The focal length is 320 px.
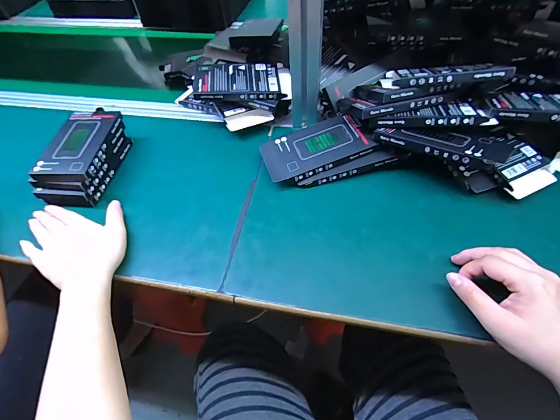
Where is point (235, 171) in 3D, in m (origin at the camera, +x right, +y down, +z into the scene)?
(-0.066, -0.057, 0.470)

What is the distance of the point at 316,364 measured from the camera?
0.963 metres

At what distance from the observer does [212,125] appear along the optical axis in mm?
542

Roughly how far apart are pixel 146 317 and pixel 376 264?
71.7 cm

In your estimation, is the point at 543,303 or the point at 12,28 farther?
the point at 12,28

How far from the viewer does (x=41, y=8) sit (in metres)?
0.873

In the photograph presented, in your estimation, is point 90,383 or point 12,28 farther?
point 12,28

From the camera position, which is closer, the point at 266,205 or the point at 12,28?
the point at 266,205

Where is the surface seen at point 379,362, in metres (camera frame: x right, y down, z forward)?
(0.174, 0.268, 0.553)

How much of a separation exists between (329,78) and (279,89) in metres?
0.087

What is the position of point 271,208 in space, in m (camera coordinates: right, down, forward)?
(-0.012, -0.003, 0.426)

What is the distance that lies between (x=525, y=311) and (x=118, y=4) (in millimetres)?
1042

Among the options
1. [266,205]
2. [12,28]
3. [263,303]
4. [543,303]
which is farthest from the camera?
[12,28]

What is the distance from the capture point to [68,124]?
1.534ft

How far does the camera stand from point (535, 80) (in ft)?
1.499

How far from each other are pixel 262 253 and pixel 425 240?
200 millimetres

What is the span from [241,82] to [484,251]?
0.399 meters

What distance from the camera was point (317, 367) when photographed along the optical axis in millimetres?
961

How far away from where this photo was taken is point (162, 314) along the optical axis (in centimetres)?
87.6

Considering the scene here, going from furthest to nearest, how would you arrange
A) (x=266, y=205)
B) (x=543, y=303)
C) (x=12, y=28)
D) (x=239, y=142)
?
(x=12, y=28) → (x=239, y=142) → (x=266, y=205) → (x=543, y=303)

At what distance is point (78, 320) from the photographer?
31.0 centimetres

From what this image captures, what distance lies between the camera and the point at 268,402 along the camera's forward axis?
1.560 ft

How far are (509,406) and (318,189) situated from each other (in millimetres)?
833
